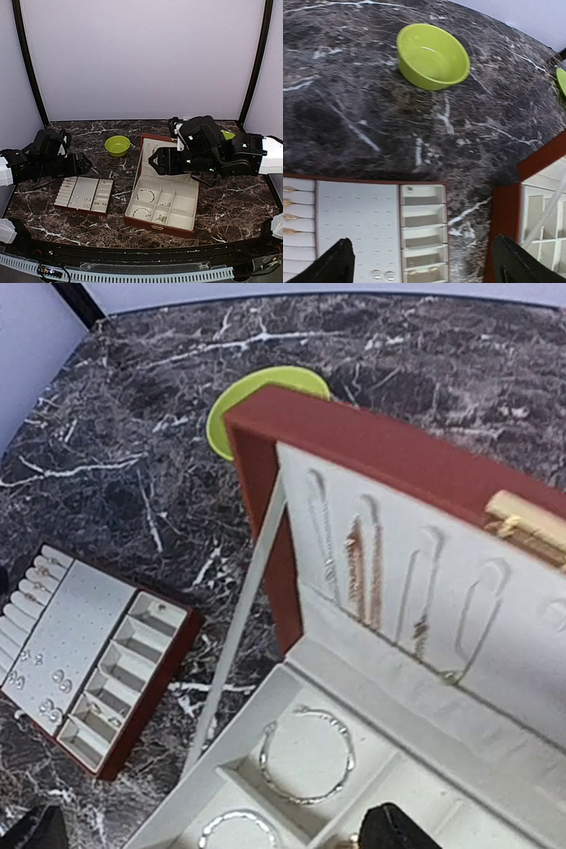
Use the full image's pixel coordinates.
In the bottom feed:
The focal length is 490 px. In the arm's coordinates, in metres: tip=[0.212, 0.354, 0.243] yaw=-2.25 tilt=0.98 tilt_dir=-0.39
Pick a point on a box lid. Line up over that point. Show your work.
Box lid: pixel (453, 498)
Where the gripper would land: (353, 816)
Offset right in the picture ~ 0.064 m
Offset up in the picture ~ 0.078 m
Picture right, in the arm's axes = (cos(yaw), sin(yaw)) = (cos(-2.25), sin(-2.25)) = (-0.628, -0.778)
Picture up, in the arm's axes = (-sin(yaw), cos(yaw)) = (0.778, -0.628)
Move = offset right * picture right + offset up * picture up = 0.064 * (-0.628, -0.778) + 0.078 * (0.778, -0.628) = (0.020, -0.099) m
Goal = tip + move = (0.212, 0.354) + (0.020, -0.099) = (0.232, 0.255) m
Length of the move = sqrt(0.020**2 + (-0.099)**2) = 0.101 m
Already lined up (within 0.02 m)? 0.101 >= 0.02, so no
